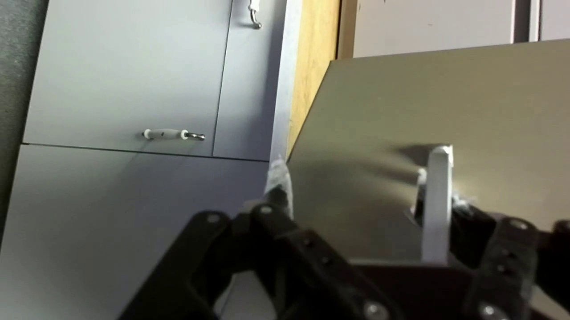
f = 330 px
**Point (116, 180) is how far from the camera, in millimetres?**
Approximately 651 millimetres.

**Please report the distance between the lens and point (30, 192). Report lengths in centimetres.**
Approximately 75.4 centimetres.

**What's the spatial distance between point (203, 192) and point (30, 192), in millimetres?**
Approximately 487 millimetres.

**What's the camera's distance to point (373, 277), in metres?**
Approximately 0.090 metres.

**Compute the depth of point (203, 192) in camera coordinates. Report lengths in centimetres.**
Approximately 56.4 centimetres.

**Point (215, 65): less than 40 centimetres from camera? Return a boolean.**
False

